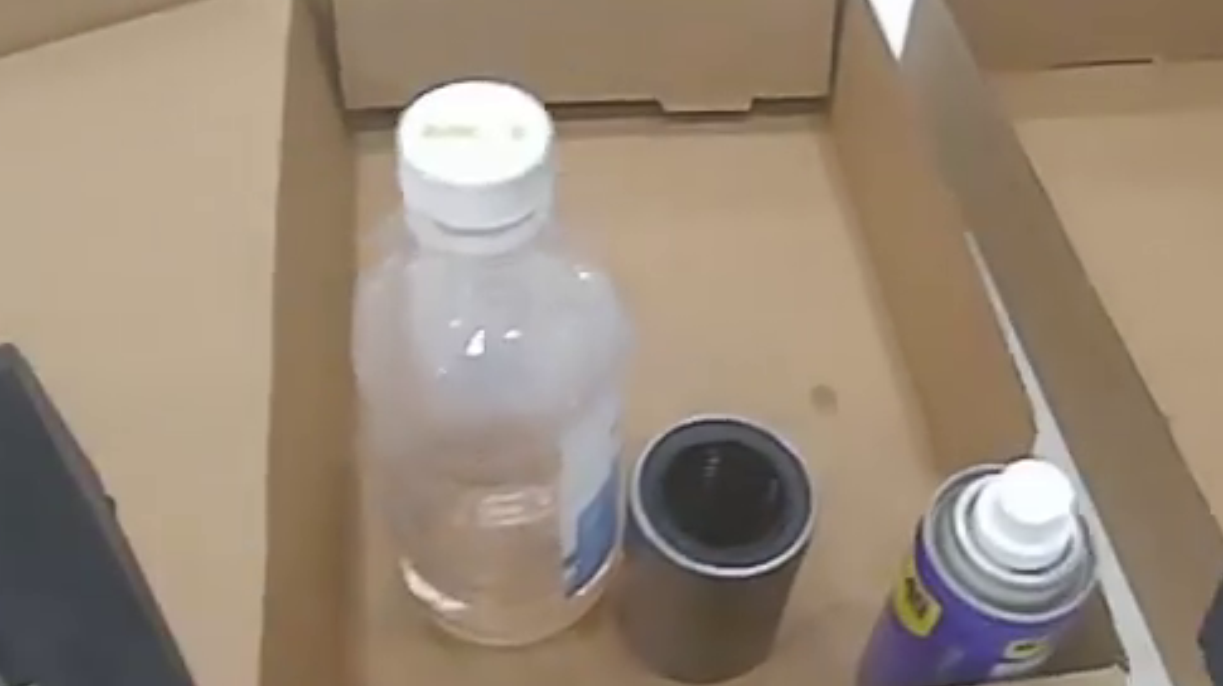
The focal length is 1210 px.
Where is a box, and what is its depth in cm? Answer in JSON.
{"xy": [74, 132], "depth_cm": 42.1}
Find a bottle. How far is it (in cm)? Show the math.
Pixel: (490, 354)
Opposite edges: (354, 363), (624, 363)
Span in the image = 624 - 354 = 270 px
Real span ≈ 6.1 cm
Depth = focal length * real span / span in the image = 1210 * 6.1 / 270 = 27.3 cm
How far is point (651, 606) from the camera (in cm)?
33.4
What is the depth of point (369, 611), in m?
0.367
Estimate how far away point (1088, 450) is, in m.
0.407
